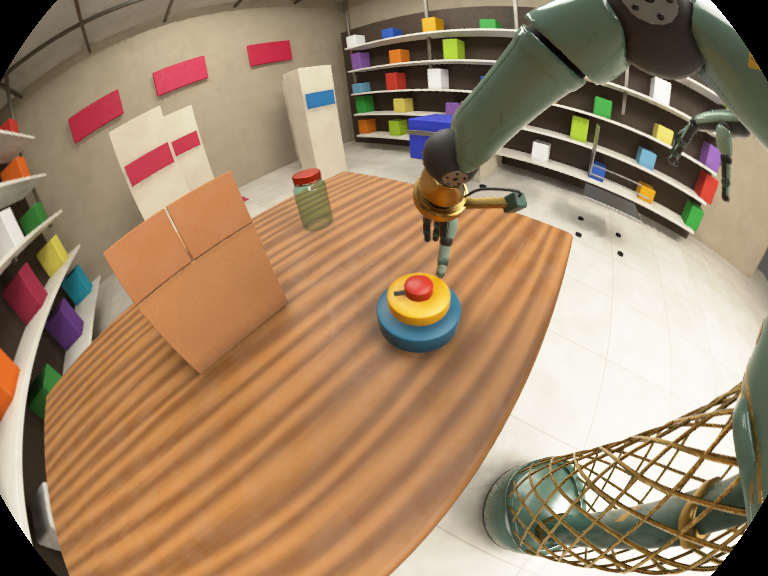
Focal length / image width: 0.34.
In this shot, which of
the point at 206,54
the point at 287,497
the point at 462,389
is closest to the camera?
the point at 287,497

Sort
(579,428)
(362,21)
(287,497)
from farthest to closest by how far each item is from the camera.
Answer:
(362,21), (579,428), (287,497)

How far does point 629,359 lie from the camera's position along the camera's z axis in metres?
1.067

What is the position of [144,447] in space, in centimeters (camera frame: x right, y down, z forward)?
(-41.2, 27.4, 25.5)

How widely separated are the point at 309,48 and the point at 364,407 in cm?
580.4

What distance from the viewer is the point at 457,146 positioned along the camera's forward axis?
185mm

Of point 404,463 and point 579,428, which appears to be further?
point 579,428

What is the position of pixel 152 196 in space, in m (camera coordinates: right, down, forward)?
(-1.995, -0.788, 1.543)

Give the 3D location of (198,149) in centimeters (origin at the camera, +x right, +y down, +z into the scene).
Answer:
(-228.9, -170.9, 235.7)

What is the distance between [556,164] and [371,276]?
3540mm

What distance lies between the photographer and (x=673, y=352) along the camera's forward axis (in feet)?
3.228

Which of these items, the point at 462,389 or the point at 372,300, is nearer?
the point at 462,389

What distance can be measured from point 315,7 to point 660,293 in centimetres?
679.2

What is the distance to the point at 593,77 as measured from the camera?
7.9 centimetres

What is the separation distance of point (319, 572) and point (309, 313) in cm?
40.7

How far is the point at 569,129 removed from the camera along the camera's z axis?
237.7cm

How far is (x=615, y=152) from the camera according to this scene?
204.9 cm

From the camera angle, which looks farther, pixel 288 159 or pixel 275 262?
pixel 288 159

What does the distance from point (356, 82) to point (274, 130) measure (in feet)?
5.707

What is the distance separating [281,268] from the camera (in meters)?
0.564

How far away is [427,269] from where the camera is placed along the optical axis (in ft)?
1.689

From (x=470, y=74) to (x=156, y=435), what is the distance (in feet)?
14.513

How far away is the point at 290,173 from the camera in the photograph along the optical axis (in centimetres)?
394.3
